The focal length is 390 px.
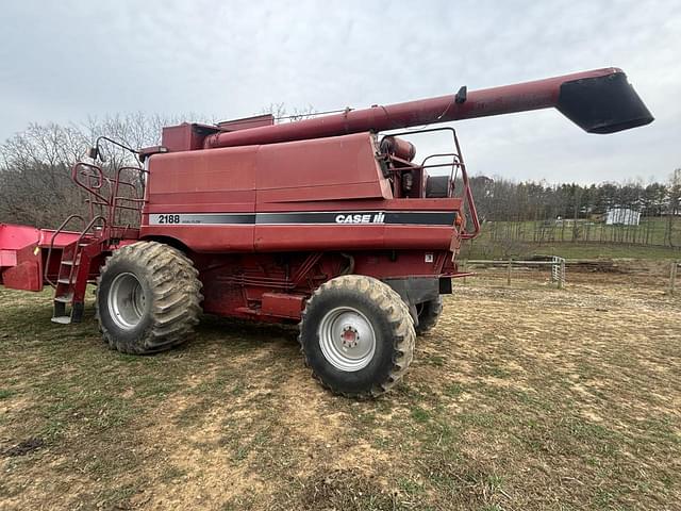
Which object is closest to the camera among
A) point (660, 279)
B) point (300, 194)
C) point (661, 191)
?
point (300, 194)

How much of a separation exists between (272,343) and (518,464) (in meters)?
3.33

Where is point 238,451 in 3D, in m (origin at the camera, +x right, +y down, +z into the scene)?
(-0.68, 1.31, 2.57)

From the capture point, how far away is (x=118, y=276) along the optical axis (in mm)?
4566

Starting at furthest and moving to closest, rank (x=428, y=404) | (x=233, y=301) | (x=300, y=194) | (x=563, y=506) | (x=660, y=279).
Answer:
1. (x=660, y=279)
2. (x=233, y=301)
3. (x=300, y=194)
4. (x=428, y=404)
5. (x=563, y=506)

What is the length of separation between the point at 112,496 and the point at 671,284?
15551 millimetres

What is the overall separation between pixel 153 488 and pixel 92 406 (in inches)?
52.9

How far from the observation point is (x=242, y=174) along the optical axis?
4.42m

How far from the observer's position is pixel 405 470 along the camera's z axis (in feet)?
7.92

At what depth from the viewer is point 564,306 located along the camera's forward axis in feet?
30.9

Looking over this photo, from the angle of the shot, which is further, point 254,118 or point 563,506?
point 254,118

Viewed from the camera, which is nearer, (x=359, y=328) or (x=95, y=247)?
(x=359, y=328)

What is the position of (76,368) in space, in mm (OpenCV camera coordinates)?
(-2709, 1161, 3949)

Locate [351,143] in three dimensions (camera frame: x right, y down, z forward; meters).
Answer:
(0.11, -1.14, 3.90)

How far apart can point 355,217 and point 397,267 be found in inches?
28.0

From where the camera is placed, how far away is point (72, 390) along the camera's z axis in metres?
3.42

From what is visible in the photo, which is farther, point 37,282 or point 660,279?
point 660,279

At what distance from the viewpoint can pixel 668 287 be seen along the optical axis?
13867 mm

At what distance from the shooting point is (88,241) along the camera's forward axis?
550 centimetres

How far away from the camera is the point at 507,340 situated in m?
5.75

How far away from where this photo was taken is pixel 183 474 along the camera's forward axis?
7.61 ft

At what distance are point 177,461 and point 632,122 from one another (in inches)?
187

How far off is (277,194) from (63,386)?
8.85 ft
